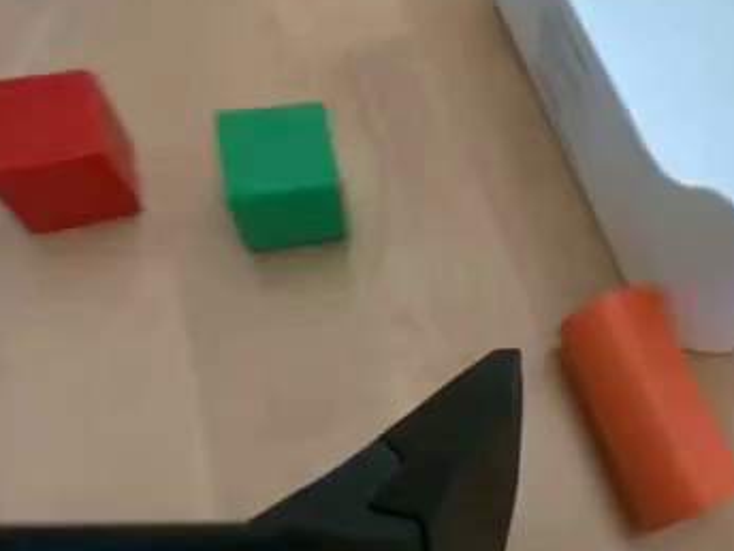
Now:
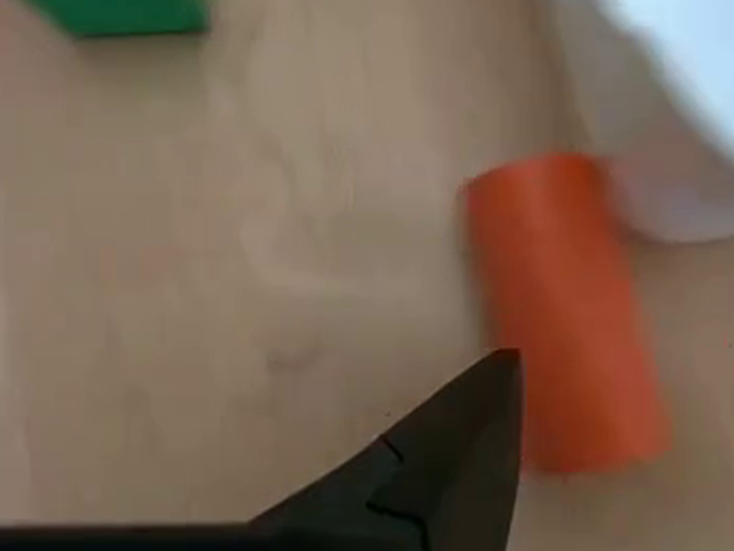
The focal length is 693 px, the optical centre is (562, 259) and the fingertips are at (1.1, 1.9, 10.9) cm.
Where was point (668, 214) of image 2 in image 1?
[716, 319]
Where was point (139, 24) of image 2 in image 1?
[307, 236]
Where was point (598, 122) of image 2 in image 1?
[641, 270]
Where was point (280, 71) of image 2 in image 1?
[405, 262]
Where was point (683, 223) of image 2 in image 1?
[726, 325]
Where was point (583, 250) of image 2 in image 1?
[659, 350]
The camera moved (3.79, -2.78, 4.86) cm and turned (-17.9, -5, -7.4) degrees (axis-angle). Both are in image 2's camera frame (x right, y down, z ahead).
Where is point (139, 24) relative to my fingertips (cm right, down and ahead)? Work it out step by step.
Same point in image 1: (307, 236)
Lens distortion: small
With the camera's turn undone = (307, 236) rotated by (17.9, 5, 7.4) degrees = (379, -17)
Shift in x = 379 - 139 = 240 px
Pixels from centre = 379 - 562 = -183 px
Depth = (focal length * move right - pixels from centre * move ahead) / shift = (693 * 3.79 - (-183) * 4.86) / 240 = (2626.47 - (-889.38)) / 240 = 3515.85 / 240 = 14.6 cm
Right of the camera = (x - centre x) * depth / focal length = (139 - 562) * 14.6 / 693 = -8.9 cm
Down from the camera = (y - centre y) * depth / focal length = (24 - 259) * 14.6 / 693 = -5.0 cm
Offset = (right, down, depth) - fingertips = (-8.9, -5.0, 14.6) - (1.1, 1.9, 10.9) = (-10.0, -6.9, 3.7) cm
Between the fingers? no
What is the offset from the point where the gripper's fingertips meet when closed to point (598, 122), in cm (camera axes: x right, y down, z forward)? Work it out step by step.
Same point in image 1: (641, 270)
Lens distortion: small
With the camera's turn undone = (641, 270) rotated by (17.9, 5, 7.4) degrees = (721, 61)
Shift in x = 721 - 598 = 123 px
Pixels from centre = 721 - 562 = 159 px
Depth = (focal length * move right - pixels from centre * move ahead) / shift = (693 * 3.79 - 159 * 4.86) / 123 = (2626.47 - 772.74) / 123 = 1853.73 / 123 = 15.1 cm
Right of the camera = (x - centre x) * depth / focal length = (598 - 562) * 15.1 / 693 = 0.8 cm
Down from the camera = (y - centre y) * depth / focal length = (122 - 259) * 15.1 / 693 = -3.0 cm
Offset = (right, down, depth) - fingertips = (0.8, -3.0, 15.1) - (1.1, 1.9, 10.9) = (-0.3, -4.9, 4.2) cm
Between the fingers? no
